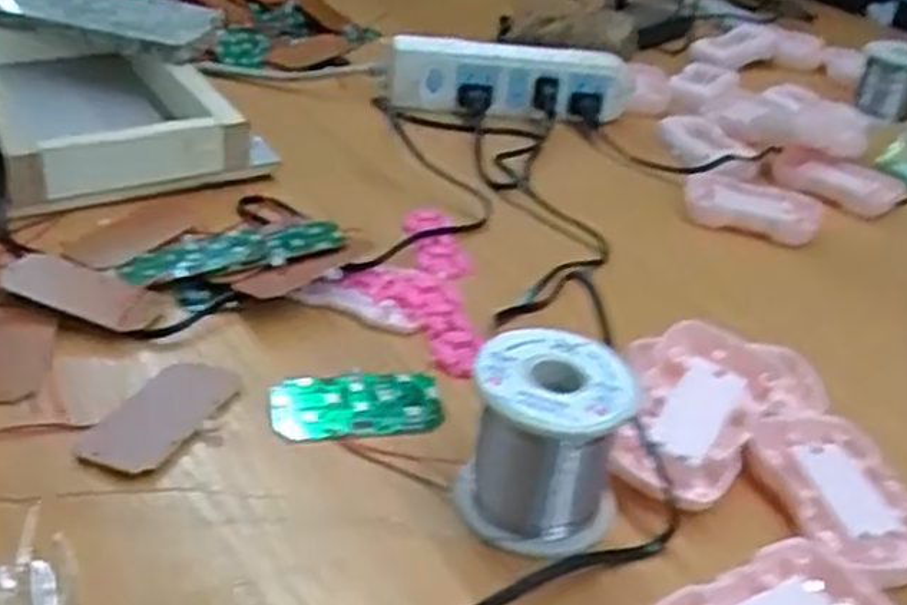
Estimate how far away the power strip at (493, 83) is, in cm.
77.3
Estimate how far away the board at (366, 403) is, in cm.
43.3
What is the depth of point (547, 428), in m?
0.352
